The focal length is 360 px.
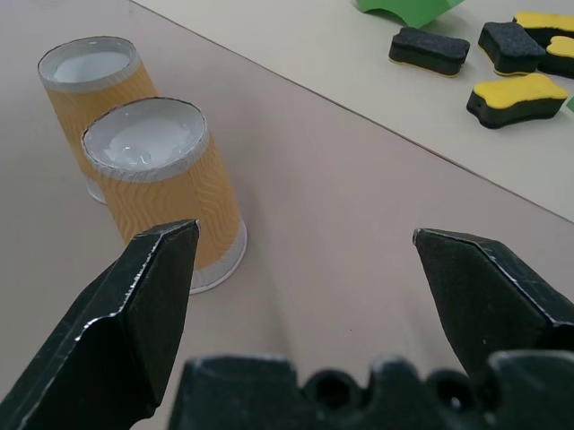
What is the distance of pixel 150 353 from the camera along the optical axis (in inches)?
2.56

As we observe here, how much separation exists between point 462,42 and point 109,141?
1.062ft

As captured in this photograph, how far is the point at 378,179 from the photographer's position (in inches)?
9.90

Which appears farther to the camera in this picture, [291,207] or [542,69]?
[542,69]

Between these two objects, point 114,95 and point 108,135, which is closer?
point 108,135

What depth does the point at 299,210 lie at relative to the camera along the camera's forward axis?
23.5 cm

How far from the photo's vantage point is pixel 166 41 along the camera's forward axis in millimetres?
398

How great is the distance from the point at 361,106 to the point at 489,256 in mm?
257

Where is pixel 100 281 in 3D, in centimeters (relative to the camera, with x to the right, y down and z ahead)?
(-3.3, 1.2, 6.4)

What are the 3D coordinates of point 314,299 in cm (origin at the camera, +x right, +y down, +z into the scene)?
(1.8, 4.8, 19.6)

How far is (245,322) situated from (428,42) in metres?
0.298

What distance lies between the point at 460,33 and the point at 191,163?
0.370m

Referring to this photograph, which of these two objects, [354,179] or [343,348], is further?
[354,179]

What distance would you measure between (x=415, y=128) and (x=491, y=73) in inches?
4.59

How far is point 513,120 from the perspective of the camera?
0.903 feet

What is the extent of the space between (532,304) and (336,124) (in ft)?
0.813

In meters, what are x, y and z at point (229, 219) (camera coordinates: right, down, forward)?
(-0.027, 0.003, 0.183)

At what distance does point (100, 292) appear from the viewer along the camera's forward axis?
0.201 feet

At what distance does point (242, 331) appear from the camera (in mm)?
186

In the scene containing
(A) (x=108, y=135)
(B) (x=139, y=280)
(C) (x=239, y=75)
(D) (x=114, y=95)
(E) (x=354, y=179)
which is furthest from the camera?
(C) (x=239, y=75)

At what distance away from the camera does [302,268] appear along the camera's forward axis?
208mm

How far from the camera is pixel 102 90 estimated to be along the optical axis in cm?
19.0

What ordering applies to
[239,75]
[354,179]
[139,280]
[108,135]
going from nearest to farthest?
[139,280] < [108,135] < [354,179] < [239,75]
